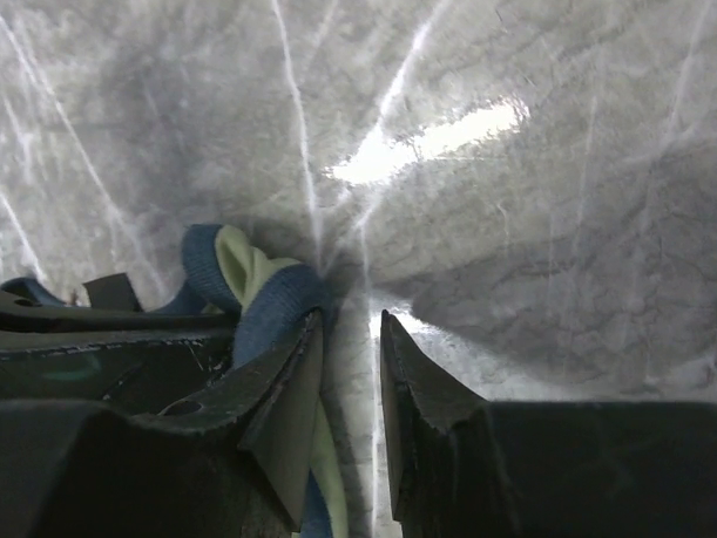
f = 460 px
the depth at the point at (637,312)?
(A) 0.06 meters
(B) 0.02 meters
(C) 0.04 meters
(D) 0.12 meters
(D)
In terms of distance to the camera, which is greater: the point at (615,34) or the point at (386,232)?
(A) the point at (386,232)
(B) the point at (615,34)
(A)
is the point at (683,356) more distant from the lens than the point at (690,42)
(A) Yes
(B) No
(A)
